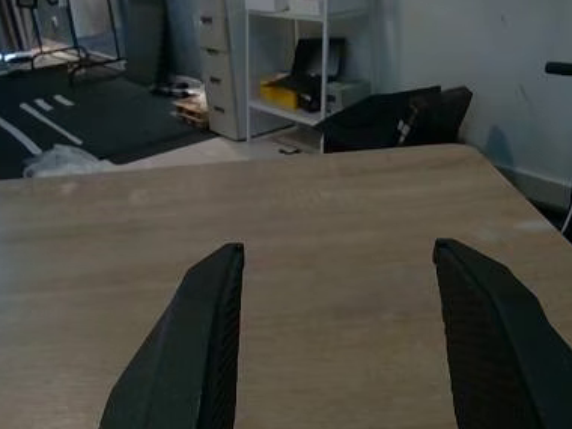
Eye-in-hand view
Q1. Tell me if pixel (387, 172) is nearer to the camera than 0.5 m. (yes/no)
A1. no

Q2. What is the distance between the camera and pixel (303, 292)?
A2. approximately 0.428 m

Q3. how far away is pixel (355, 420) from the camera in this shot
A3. approximately 0.323 m

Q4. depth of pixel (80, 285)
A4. approximately 0.449 m

